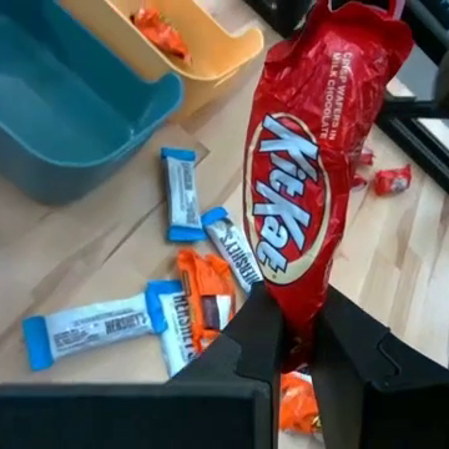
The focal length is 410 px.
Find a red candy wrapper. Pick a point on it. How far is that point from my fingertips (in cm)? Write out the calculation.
Where the fingertips would meet: pixel (292, 299), depth ~ 11.0 cm
Red candy wrapper: pixel (308, 201), depth ~ 8.1 cm
Forward = object depth - fingertip depth = 8.1 - 11.0 = -2.9 cm
Right of the fingertips ~ 0.1 cm
Down from the fingertips ~ -2.4 cm
Total distance = sqrt(forward**2 + right**2 + down**2) = sqrt((-2.9)**2 + 0.1**2 + (-2.4)**2) = 3.8 cm
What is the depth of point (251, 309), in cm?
8.6
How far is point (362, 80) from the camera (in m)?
0.076
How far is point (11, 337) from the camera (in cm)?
25.9
